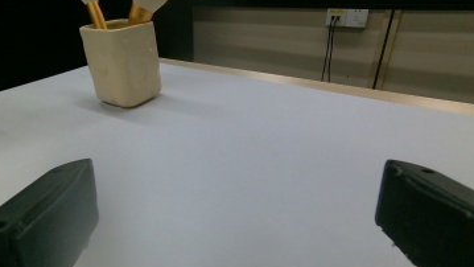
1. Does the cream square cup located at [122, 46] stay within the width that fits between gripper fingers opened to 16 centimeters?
Yes.
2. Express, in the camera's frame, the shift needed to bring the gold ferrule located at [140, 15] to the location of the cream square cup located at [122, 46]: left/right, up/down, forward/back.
Left: 1.9 centimeters / down: 5.0 centimeters / back: 1.9 centimeters.
